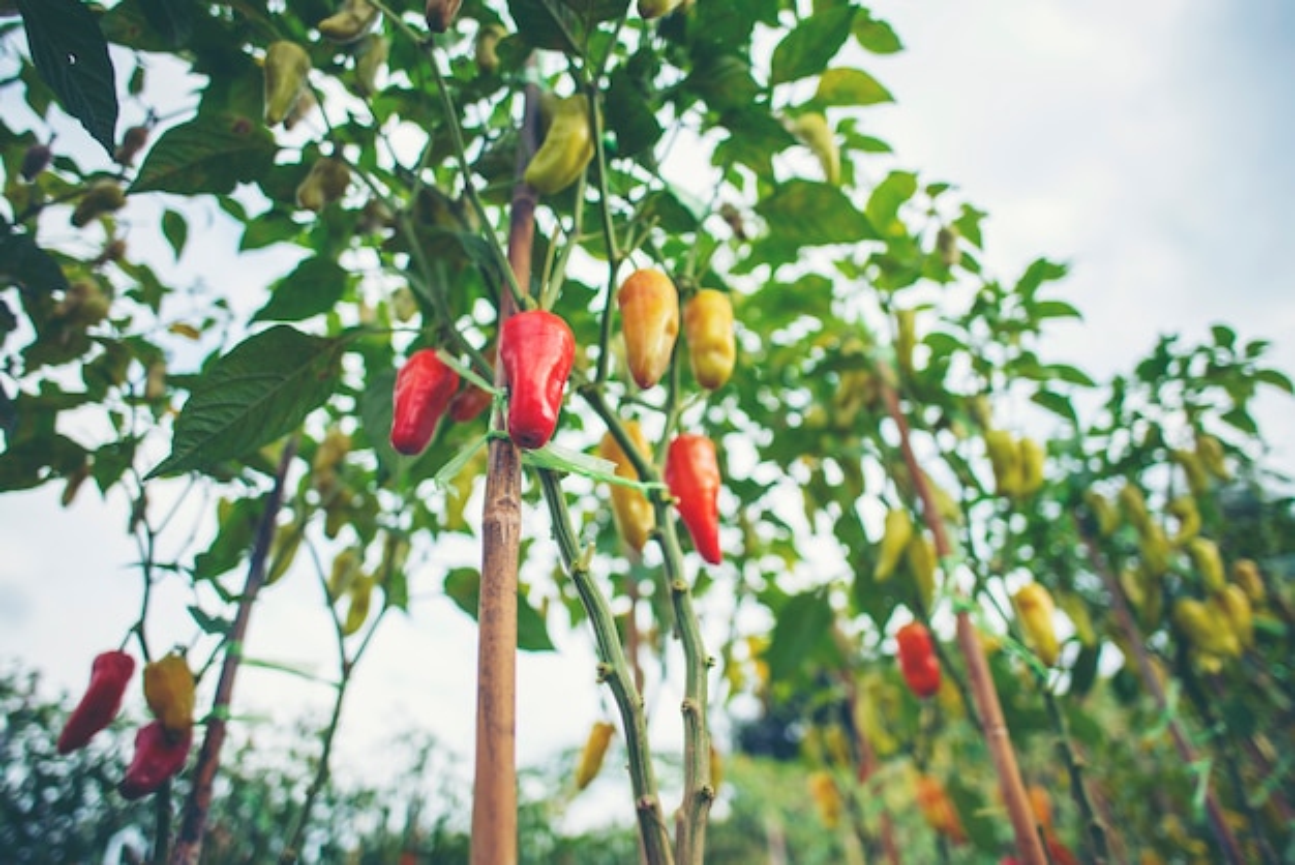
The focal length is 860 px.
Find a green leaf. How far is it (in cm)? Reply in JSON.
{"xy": [253, 398], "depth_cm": 45.3}
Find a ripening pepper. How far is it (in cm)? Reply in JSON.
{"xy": [534, 373], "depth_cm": 36.1}
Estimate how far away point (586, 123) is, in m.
0.441
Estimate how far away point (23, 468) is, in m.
0.574
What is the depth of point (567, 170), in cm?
43.7
